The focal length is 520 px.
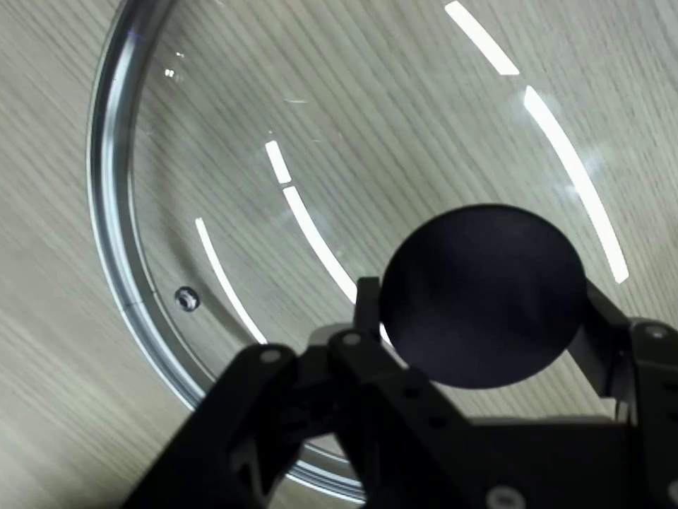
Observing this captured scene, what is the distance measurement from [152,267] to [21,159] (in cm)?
6.9

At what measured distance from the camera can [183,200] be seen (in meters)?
0.231

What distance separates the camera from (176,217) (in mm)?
235

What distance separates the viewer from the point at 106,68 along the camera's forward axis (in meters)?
0.184

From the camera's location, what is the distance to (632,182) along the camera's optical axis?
217 millimetres

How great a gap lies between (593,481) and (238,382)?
0.068 m

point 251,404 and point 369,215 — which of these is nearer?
point 251,404

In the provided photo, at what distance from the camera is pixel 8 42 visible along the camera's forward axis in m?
0.208

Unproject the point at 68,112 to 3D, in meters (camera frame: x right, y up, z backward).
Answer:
(-0.110, 0.058, -0.218)

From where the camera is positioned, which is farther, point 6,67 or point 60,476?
point 60,476

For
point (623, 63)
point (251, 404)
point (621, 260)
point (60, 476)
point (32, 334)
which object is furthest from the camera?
point (60, 476)

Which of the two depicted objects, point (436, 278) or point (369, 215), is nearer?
point (436, 278)

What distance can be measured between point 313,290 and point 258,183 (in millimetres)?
57

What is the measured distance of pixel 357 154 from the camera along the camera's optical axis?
0.717 ft

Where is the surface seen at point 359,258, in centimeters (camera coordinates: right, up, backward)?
(1.0, -0.2, -23.9)

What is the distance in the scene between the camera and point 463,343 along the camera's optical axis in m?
0.147

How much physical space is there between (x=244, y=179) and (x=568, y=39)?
0.471ft

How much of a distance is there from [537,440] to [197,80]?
18.3 centimetres

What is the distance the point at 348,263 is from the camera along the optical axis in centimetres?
24.1

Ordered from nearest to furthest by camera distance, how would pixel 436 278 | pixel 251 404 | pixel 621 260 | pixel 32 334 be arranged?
pixel 251 404 → pixel 436 278 → pixel 621 260 → pixel 32 334

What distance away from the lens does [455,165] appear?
0.715ft

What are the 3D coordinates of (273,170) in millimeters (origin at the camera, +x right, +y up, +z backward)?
(-28, 36, -223)

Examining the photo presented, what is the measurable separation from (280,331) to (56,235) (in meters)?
0.109
